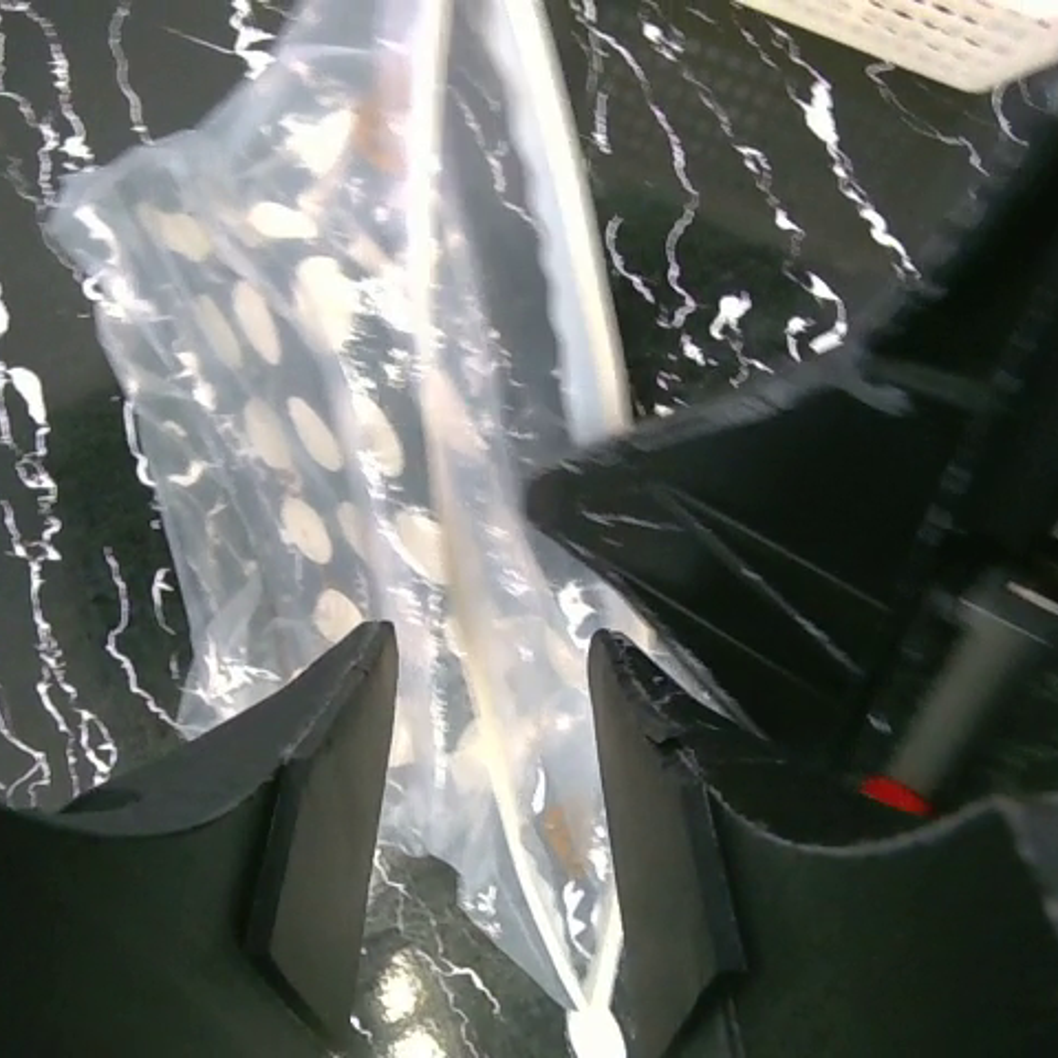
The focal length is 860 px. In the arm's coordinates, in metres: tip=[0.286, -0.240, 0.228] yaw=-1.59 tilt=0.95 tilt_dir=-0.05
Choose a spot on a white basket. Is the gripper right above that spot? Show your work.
White basket: at (973, 45)
Where the gripper would land: (473, 624)
Error right in the picture ≈ 0.211 m
Error up in the picture ≈ 0.250 m
Picture right, in the arm's axes = (cos(yaw), sin(yaw)) = (cos(-1.59), sin(-1.59)) = (-0.019, -1.000)
Picture up, in the arm's axes = (-sin(yaw), cos(yaw)) = (1.000, -0.019)
Move = error right × picture right + error up × picture up = 0.211 × (-0.019, -1.000) + 0.250 × (1.000, -0.019) = (0.246, -0.216) m
New position = tip + move = (0.286, -0.240) + (0.246, -0.216) = (0.532, -0.456) m
Distance to move = √(0.246² + (-0.216)²) = 0.327 m
Lined up (within 0.02 m)? 0.327 ≥ 0.02, so no
